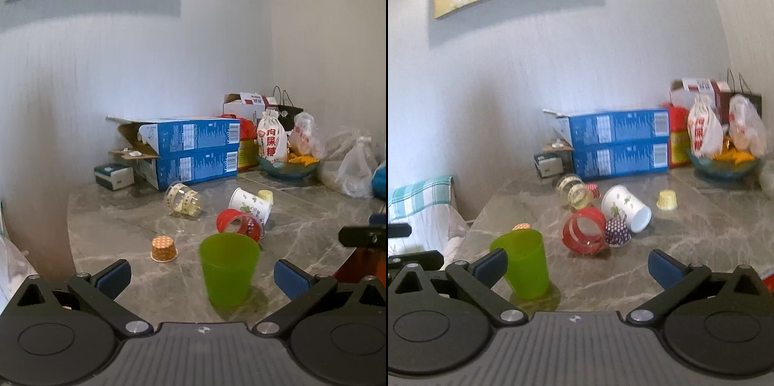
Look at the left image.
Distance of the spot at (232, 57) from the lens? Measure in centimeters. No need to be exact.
96 cm
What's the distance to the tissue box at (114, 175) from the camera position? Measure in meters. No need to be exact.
0.69 m
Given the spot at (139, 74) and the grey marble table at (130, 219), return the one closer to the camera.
the grey marble table at (130, 219)
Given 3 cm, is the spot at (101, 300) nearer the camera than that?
no
